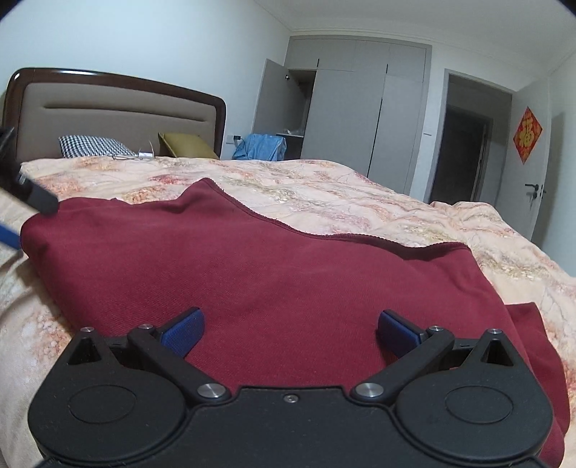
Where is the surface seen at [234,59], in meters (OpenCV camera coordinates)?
(-0.591, -1.942, 2.248)

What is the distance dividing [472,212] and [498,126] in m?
3.36

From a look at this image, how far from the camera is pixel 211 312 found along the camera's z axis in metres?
0.15

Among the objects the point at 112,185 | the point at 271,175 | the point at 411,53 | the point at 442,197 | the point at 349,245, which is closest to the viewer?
the point at 349,245

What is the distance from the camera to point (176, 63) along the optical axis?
172.2 cm

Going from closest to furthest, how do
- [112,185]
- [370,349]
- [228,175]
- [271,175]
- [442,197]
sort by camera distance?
[370,349] → [112,185] → [228,175] → [271,175] → [442,197]

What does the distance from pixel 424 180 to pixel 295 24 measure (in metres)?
2.60

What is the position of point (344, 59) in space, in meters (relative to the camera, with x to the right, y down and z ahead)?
(0.618, -2.241, 2.589)

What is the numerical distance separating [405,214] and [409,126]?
2.27 metres

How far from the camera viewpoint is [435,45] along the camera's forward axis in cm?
206.3

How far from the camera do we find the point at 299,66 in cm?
285.9

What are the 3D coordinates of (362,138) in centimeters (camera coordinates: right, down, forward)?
(77.1, -121.0, 272.9)

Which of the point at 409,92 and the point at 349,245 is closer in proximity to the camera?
the point at 349,245

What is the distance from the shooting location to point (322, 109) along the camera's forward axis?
2.86 metres

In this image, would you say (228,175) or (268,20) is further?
(268,20)

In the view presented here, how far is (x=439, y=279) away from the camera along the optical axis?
240 mm

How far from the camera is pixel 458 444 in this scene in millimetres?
35

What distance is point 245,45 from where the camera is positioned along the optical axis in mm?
2270

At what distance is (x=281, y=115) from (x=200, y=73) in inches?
56.65

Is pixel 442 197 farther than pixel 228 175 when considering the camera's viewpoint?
Yes

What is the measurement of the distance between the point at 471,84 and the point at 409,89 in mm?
827

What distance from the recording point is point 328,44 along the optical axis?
2.62 m

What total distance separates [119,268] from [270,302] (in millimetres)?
110
